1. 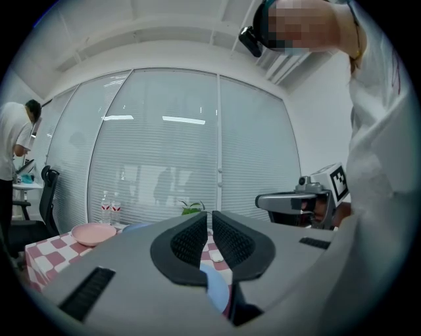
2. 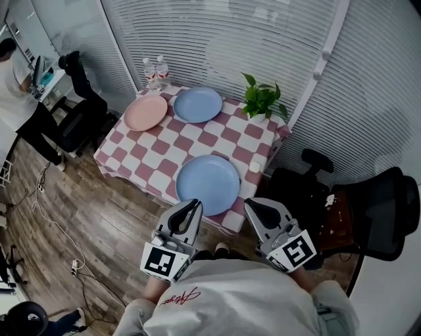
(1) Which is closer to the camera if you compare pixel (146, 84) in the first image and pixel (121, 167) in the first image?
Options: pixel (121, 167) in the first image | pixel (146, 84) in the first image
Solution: pixel (121, 167) in the first image
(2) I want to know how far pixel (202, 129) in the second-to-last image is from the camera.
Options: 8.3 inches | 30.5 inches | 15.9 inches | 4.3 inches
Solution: 30.5 inches
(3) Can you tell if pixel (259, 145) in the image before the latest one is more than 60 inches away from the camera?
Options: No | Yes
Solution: No
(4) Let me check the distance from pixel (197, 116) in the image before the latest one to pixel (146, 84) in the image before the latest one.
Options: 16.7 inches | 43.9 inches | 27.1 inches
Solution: 27.1 inches
